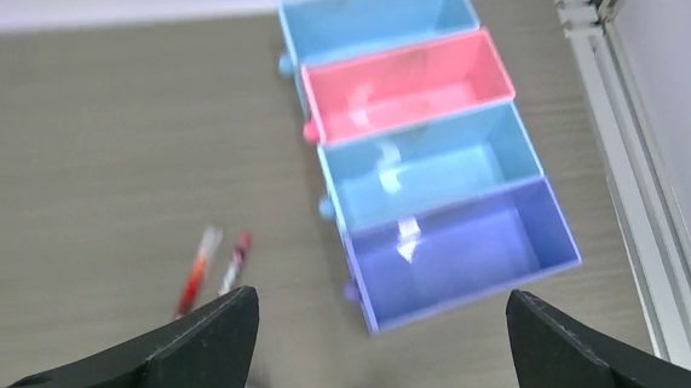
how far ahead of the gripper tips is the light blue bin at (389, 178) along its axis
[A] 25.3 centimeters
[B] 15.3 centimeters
[A] 25.3 centimeters
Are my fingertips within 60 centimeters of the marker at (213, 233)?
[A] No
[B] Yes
[B] Yes
